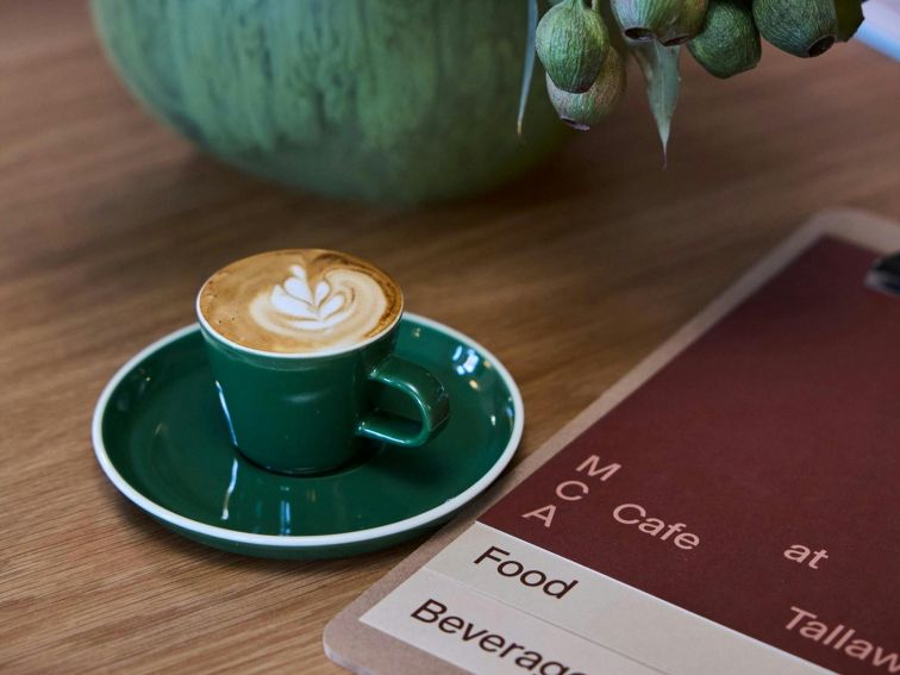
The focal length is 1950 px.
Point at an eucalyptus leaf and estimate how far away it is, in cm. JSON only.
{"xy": [660, 82], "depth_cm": 72.4}
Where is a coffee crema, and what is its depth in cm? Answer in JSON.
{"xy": [300, 301], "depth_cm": 72.0}
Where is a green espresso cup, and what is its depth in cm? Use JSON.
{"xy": [313, 361], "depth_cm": 69.0}
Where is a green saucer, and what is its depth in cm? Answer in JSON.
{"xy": [289, 510], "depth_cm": 70.4}
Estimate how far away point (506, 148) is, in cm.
86.1
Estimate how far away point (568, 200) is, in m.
0.932
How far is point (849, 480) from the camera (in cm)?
73.0
